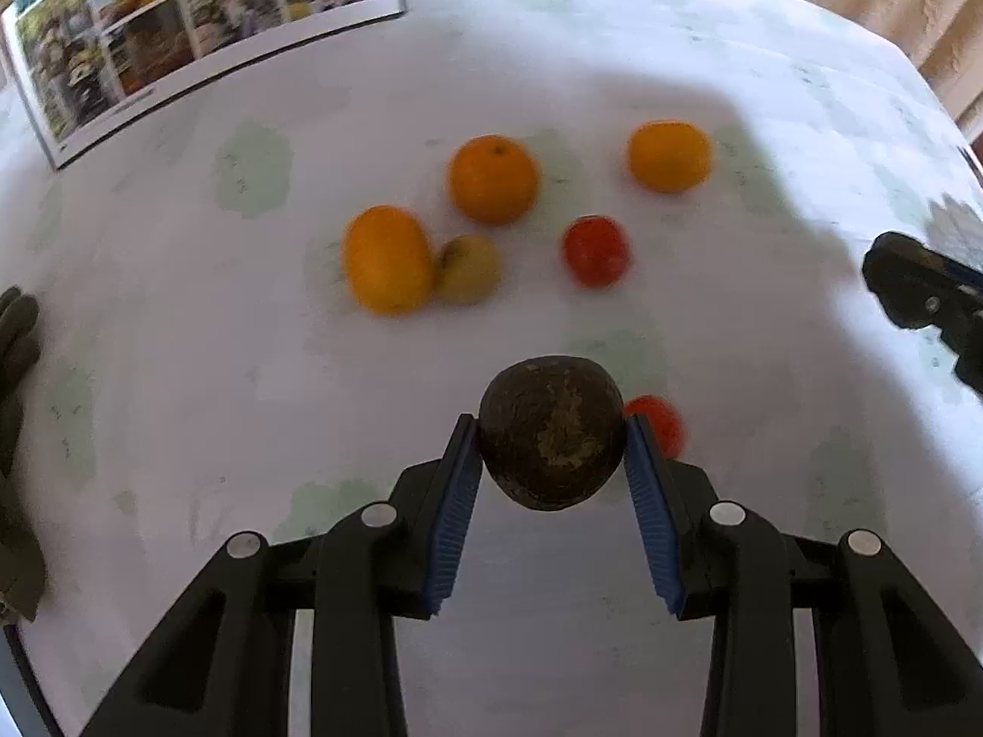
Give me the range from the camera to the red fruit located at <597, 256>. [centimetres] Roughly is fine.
About 18 cm
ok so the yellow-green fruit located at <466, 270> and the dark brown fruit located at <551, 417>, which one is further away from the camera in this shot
The yellow-green fruit
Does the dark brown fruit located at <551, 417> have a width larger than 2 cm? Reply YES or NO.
YES
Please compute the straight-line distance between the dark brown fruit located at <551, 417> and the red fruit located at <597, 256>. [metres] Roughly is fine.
About 0.09 m
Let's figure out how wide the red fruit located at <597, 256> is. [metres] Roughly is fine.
About 0.03 m
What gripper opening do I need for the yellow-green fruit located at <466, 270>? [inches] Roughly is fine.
About 1 in
